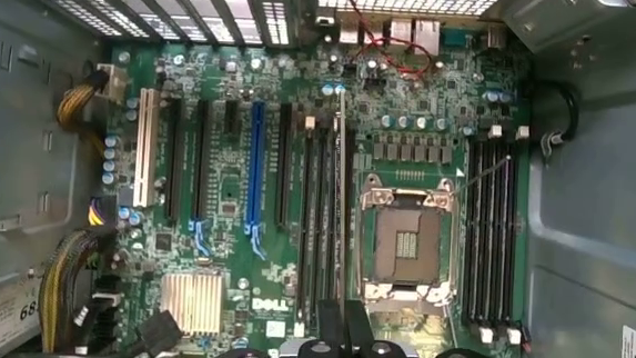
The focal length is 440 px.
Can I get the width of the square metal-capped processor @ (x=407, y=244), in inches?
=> 1.9
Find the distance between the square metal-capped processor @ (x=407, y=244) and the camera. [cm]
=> 32.8
